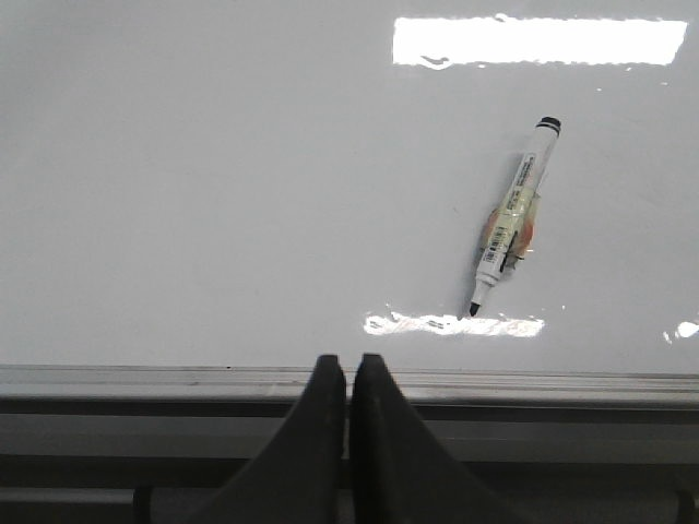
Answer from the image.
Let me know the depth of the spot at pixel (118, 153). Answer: 35.5 centimetres.
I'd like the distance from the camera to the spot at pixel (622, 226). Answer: 35.6 centimetres.
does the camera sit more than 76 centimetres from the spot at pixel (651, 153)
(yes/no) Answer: No.
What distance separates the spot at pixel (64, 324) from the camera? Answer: 32.6 centimetres.
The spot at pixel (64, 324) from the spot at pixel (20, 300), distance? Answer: 3.2 centimetres.
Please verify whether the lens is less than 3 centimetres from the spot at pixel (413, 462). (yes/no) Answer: No.
